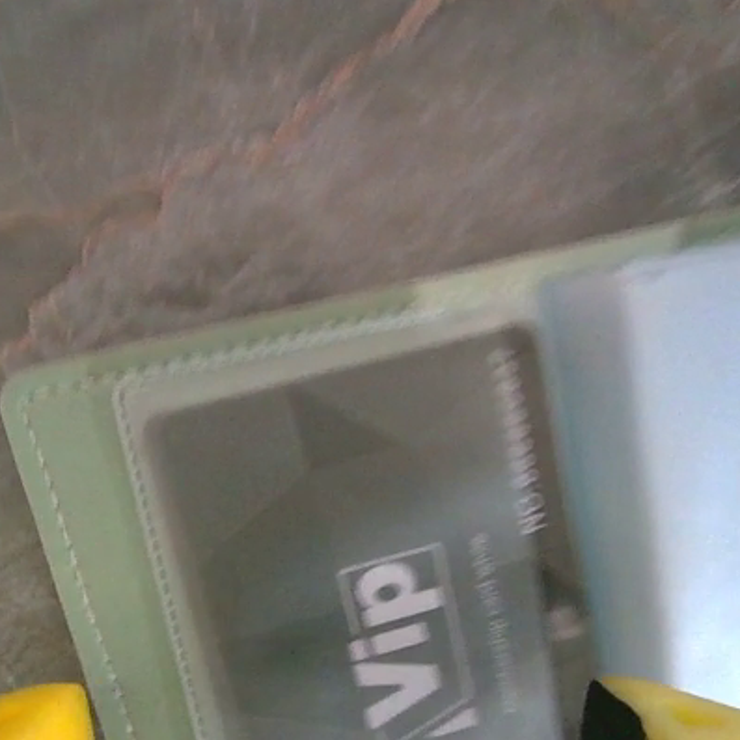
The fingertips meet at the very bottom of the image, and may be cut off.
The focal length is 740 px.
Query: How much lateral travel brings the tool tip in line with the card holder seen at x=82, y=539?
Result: Should be 3.7 cm left.
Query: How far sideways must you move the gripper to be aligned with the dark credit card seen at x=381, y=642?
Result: That's 0.7 cm right.
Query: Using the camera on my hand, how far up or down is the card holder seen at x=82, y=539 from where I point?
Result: 1.3 cm up relative to the gripper axis.
